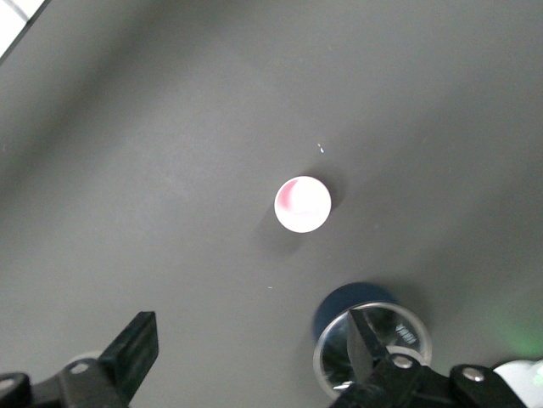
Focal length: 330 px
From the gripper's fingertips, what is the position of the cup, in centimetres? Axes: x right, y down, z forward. (5.4, -6.7, 34.1)
